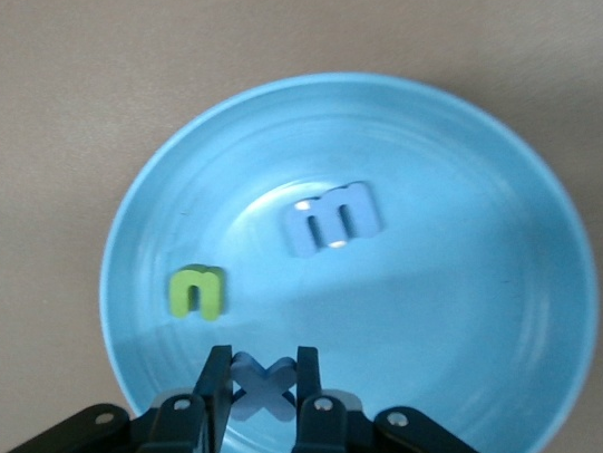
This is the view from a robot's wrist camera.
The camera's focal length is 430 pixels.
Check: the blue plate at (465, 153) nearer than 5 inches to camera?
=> No.
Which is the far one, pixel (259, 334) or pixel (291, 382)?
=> Pixel (259, 334).
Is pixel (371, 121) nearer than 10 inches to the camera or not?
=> Yes.
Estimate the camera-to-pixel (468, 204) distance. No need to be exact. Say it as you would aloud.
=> Seven inches.
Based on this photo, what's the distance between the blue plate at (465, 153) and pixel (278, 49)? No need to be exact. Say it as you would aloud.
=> Three inches.
